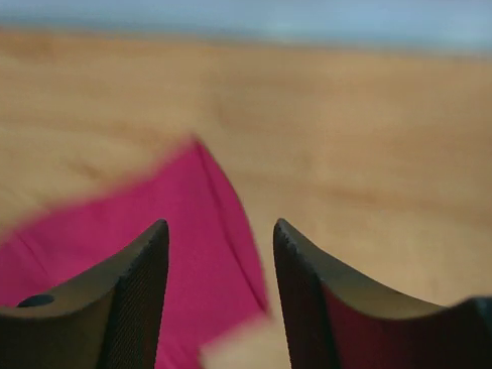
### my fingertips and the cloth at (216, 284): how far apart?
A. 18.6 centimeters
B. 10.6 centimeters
A.

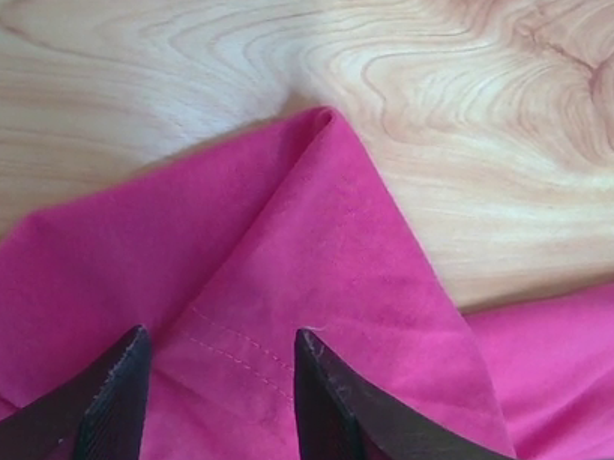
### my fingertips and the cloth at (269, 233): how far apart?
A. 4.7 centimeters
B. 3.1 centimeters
B.

